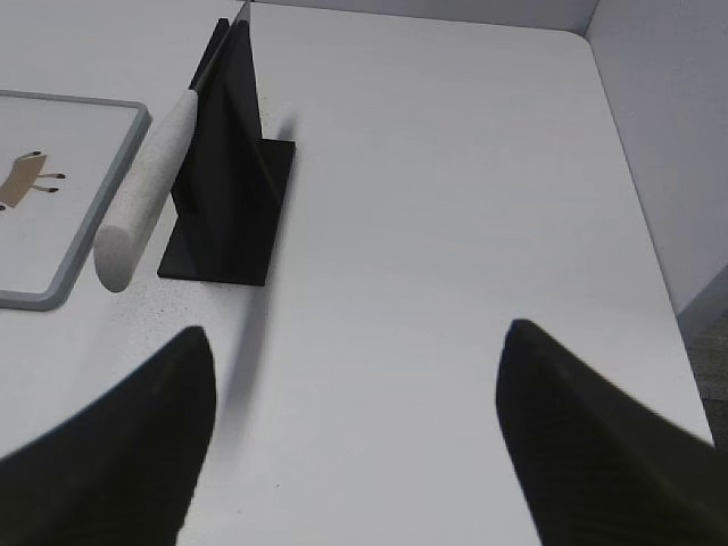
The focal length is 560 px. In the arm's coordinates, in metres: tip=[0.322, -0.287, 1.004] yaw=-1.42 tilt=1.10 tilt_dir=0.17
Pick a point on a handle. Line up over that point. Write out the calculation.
Handle: pixel (148, 188)
Spot straight below the gripper: below the image
Offset right in the image ≈ -0.102 m
Offset up in the image ≈ 0.137 m
Image right, in the arm's axes = (cos(yaw), sin(yaw)) = (cos(-1.42), sin(-1.42)) = (0.150, -0.989)
Image up, in the arm's axes = (-sin(yaw), cos(yaw)) = (0.989, 0.150)
Move = offset right × image right + offset up × image up = -0.102 × (0.150, -0.989) + 0.137 × (0.989, 0.150) = (0.120, 0.121) m
Goal = tip + move = (0.322, -0.287) + (0.120, 0.121) = (0.442, -0.166) m
Length of the move = √(0.120² + 0.121²) = 0.170 m
Already lined up (within 0.02 m)? 0.170 ≥ 0.02, so no
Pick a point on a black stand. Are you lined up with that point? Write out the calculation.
Black stand: pixel (232, 171)
Spot straight below the gripper: below the image
Offset right in the image ≈ -0.094 m
Offset up in the image ≈ 0.243 m
Image right, in the arm's axes = (cos(yaw), sin(yaw)) = (cos(-1.42), sin(-1.42)) = (0.150, -0.989)
Image up, in the arm's axes = (-sin(yaw), cos(yaw)) = (0.989, 0.150)
Move = offset right × image right + offset up × image up = -0.094 × (0.150, -0.989) + 0.243 × (0.989, 0.150) = (0.226, 0.129) m
Goal = tip + move = (0.322, -0.287) + (0.226, 0.129) = (0.548, -0.158) m
Length of the move = √(0.226² + 0.129²) = 0.260 m
Lined up (within 0.02 m)? 0.260 ≥ 0.02, so no
